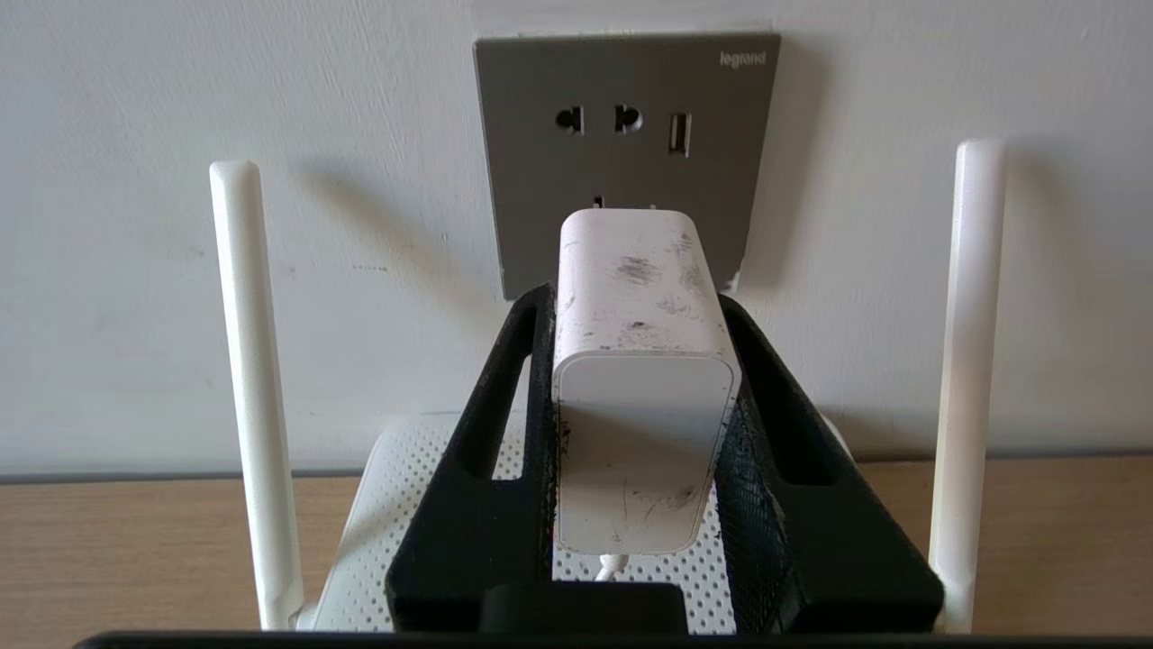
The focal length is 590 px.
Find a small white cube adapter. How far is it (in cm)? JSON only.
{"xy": [641, 397], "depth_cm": 9.7}
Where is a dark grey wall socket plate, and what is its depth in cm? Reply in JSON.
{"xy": [627, 118], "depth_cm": 17.5}
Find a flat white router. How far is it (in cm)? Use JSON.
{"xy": [379, 505], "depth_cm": 22.2}
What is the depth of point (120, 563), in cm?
25.5
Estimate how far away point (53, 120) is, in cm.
18.0
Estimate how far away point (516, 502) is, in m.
0.079
